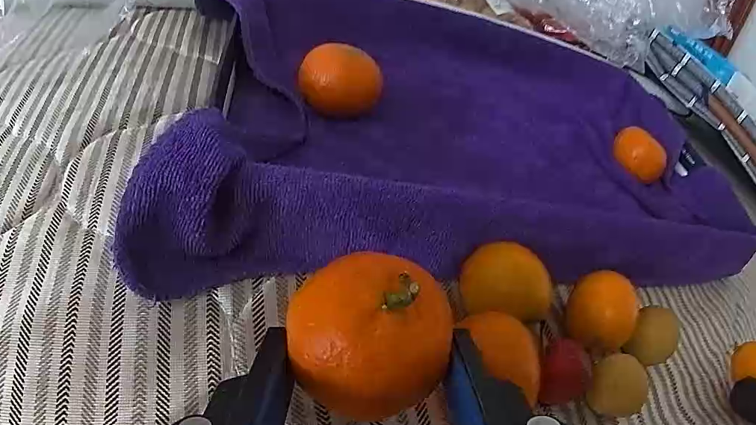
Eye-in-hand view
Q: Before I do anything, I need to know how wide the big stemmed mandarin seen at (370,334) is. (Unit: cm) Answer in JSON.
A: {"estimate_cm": 4.0}
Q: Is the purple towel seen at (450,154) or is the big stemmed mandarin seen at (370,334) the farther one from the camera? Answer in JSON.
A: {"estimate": "purple towel"}
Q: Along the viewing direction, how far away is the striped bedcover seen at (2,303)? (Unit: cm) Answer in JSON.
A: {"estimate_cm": 11.5}
